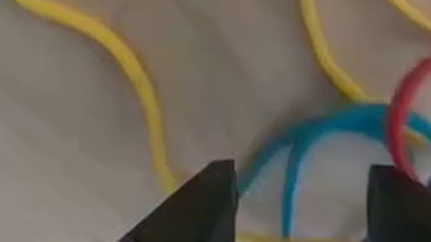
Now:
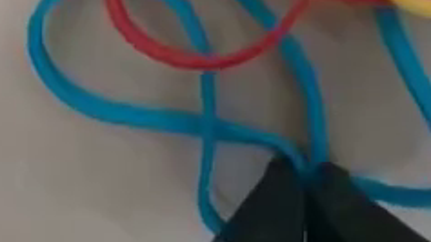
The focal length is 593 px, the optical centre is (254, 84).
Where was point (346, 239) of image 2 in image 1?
on the gripper
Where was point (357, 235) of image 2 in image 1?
on the gripper
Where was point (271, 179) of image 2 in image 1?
on the gripper
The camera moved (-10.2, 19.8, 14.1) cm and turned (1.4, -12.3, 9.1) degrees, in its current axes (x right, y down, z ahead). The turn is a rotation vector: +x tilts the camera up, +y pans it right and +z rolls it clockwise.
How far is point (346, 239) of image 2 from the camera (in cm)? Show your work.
Same point in image 1: it moves with the camera, so can't triangulate
Depth by eye ≈ 7.7 cm
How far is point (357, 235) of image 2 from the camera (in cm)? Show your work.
Same point in image 1: it moves with the camera, so can't triangulate
Depth by eye ≈ 7.7 cm
